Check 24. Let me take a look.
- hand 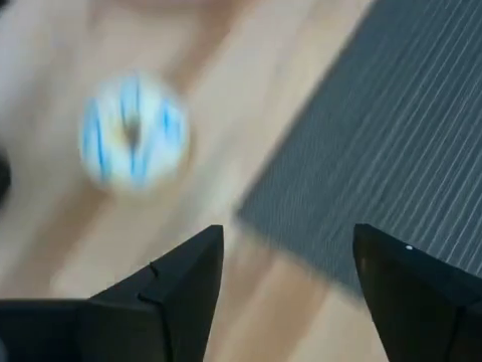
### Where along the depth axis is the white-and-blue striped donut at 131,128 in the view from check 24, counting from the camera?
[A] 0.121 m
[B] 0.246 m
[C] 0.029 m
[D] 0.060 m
[B] 0.246 m

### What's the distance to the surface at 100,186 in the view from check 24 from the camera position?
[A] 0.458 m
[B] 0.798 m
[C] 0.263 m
[C] 0.263 m

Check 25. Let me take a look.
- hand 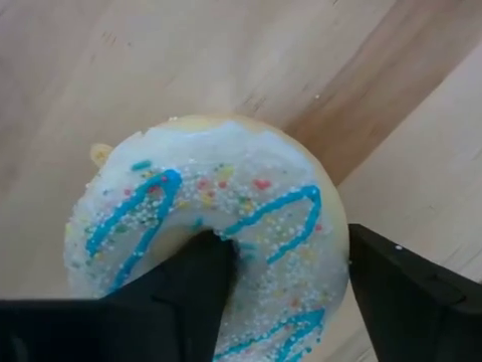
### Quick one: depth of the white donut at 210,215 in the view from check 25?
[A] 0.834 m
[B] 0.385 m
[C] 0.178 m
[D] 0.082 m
[D] 0.082 m

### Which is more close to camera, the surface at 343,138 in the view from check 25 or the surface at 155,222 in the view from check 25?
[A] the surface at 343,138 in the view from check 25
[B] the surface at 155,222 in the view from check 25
[B] the surface at 155,222 in the view from check 25

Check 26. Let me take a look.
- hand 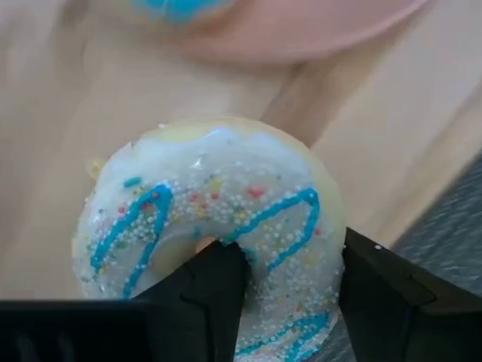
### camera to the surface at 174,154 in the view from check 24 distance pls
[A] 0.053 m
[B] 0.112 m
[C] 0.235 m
[C] 0.235 m

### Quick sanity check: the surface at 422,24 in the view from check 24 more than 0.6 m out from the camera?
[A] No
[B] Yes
[A] No

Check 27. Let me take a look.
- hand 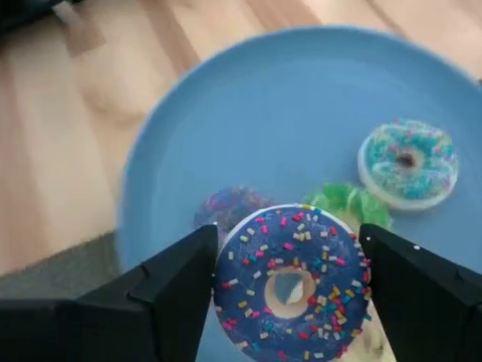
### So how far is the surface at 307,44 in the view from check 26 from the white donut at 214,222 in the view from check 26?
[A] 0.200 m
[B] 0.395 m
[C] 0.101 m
[C] 0.101 m

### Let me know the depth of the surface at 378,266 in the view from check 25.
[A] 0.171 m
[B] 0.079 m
[B] 0.079 m

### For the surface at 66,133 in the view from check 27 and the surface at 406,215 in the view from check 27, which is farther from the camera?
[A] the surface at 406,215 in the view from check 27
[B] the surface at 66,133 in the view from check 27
[B] the surface at 66,133 in the view from check 27

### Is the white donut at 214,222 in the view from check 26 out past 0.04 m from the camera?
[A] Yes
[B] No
[A] Yes

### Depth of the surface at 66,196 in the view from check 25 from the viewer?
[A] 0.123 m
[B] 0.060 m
[A] 0.123 m

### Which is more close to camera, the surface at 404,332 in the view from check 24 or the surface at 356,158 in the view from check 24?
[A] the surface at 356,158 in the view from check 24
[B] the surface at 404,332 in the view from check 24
[B] the surface at 404,332 in the view from check 24

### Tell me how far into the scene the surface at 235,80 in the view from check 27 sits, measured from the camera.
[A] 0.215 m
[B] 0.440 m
[A] 0.215 m

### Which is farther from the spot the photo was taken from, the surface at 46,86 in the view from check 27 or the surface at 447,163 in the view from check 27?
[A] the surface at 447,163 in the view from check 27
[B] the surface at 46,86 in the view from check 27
[B] the surface at 46,86 in the view from check 27

